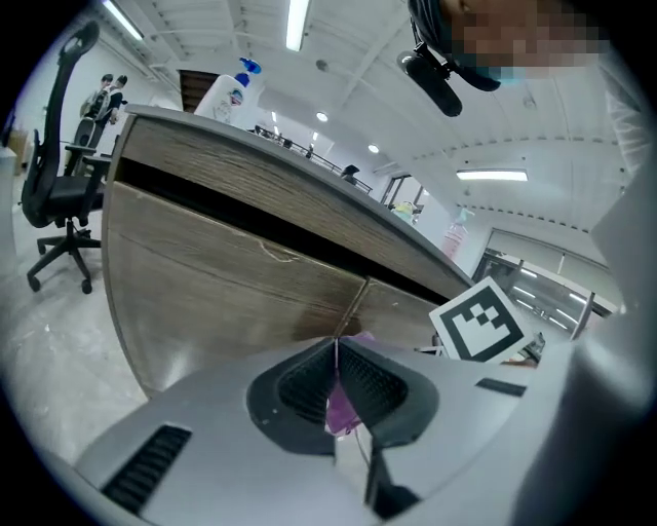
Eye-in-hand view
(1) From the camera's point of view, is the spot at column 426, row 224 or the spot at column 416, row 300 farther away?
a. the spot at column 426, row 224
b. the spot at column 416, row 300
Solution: a
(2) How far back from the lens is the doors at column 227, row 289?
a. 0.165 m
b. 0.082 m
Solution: a
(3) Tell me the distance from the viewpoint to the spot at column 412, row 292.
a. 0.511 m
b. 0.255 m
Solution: b
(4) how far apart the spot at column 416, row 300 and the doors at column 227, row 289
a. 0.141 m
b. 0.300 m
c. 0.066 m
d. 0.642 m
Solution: b
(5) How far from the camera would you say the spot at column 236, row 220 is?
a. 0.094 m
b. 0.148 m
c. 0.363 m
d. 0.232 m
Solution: b
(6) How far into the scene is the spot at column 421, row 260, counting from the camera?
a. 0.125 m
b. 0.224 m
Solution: b
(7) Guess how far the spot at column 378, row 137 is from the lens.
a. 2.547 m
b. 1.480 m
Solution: a
